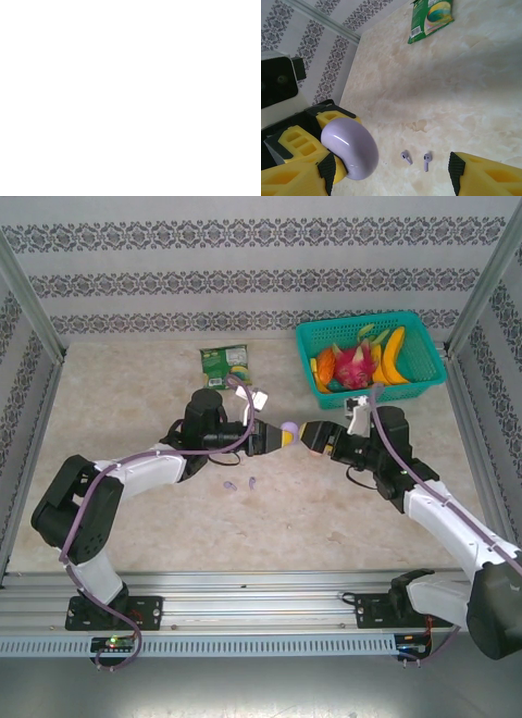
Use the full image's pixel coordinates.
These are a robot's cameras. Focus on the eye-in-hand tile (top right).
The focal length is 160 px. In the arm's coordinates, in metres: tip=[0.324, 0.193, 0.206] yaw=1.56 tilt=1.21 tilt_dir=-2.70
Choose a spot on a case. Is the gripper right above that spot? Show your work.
Case: pixel (348, 149)
Where the gripper would land: (508, 179)
Error right in the image ≈ -0.024 m
Error up in the image ≈ 0.008 m
Image right, in the arm's axes = (cos(yaw), sin(yaw)) = (cos(1.56), sin(1.56)) = (0.011, 1.000)
Image up, in the arm's axes = (-sin(yaw), cos(yaw)) = (-1.000, 0.011)
Move = error right * image right + error up * image up = -0.024 * (0.011, 1.000) + 0.008 * (-1.000, 0.011) = (-0.008, -0.024) m
Goal = tip + move = (0.324, 0.193) + (-0.008, -0.024) = (0.316, 0.169) m
Length of the move = sqrt((-0.008)^2 + (-0.024)^2) = 0.025 m
Lined up (within 0.02 m)? 0.025 >= 0.02, so no
